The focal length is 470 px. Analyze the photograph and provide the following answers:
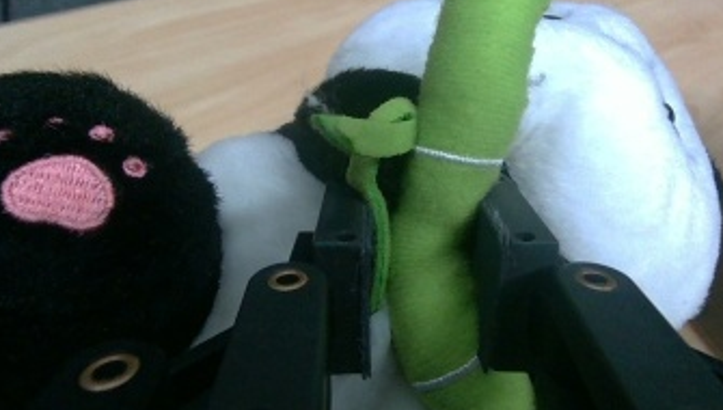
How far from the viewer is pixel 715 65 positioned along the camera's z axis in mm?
353

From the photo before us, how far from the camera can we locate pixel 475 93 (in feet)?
0.270

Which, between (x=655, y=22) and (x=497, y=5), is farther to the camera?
(x=655, y=22)

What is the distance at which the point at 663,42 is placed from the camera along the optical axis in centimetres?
36.3

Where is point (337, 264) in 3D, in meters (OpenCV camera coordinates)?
(-0.004, 0.010, 0.077)

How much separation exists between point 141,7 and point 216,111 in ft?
0.381

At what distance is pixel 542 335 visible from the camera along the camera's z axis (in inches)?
2.98

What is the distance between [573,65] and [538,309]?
0.053 metres

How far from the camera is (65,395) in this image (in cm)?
5.5

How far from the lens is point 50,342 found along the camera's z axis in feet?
0.289

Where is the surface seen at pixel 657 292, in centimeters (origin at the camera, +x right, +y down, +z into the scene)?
(6.2, 1.8, 9.7)

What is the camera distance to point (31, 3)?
1.237 m

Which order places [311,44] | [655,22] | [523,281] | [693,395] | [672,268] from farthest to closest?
[655,22], [311,44], [672,268], [523,281], [693,395]

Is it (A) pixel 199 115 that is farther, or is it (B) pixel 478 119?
(A) pixel 199 115

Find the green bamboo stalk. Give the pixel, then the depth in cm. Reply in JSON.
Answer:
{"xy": [458, 147], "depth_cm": 8.6}

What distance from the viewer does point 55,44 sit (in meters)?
0.304

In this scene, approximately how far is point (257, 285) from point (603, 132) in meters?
0.074
